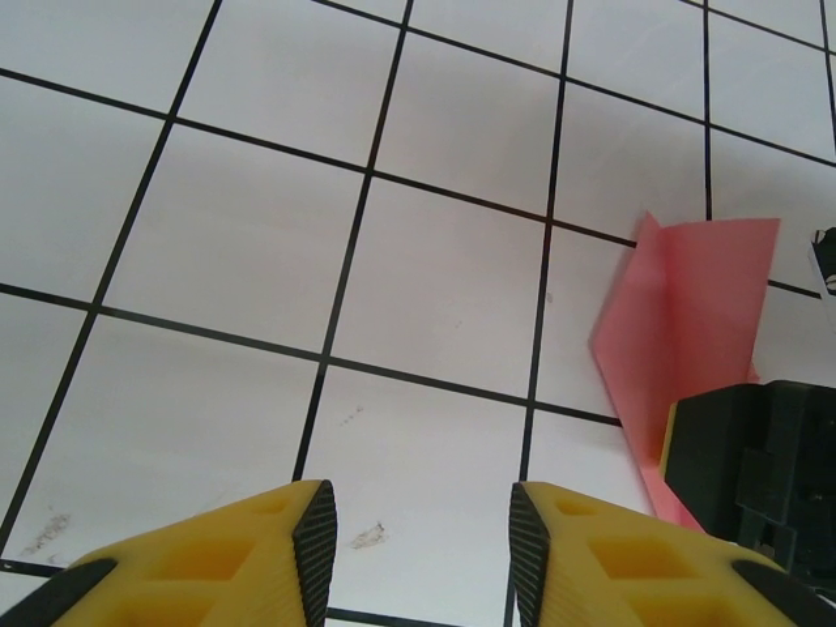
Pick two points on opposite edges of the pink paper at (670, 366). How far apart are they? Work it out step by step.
True size ≈ 15.0 cm
Endpoints: (649, 496), (695, 224)
Size in the image = √((695 - 649)² + (496 - 224)²) = 276 px
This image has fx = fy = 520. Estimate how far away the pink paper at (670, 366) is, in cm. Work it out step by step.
Distance = focal length · true size / size in the image = 520 · 15.0 / 276 = 28.3 cm
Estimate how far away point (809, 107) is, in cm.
35.1
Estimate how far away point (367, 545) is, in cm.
21.4
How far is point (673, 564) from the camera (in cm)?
6.5
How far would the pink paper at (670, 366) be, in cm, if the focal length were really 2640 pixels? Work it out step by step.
Distance = focal length · true size / size in the image = 2640 · 15.0 / 276 = 143.5 cm
